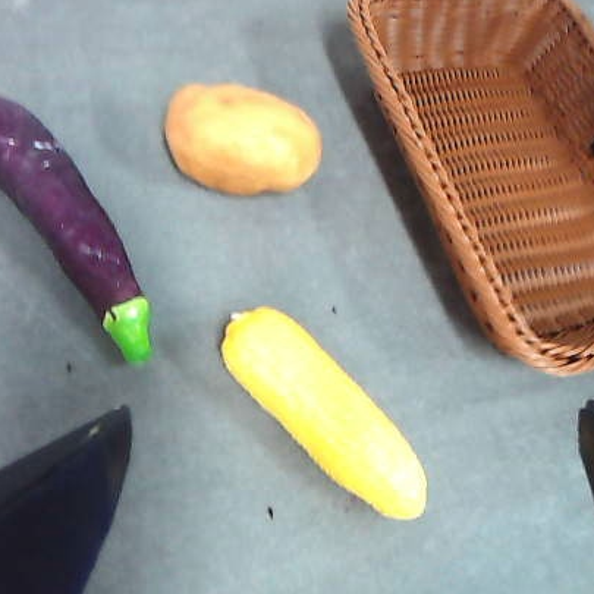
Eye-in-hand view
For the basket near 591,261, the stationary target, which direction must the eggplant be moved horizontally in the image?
Right

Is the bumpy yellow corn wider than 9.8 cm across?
No

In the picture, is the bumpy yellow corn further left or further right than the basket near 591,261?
Left

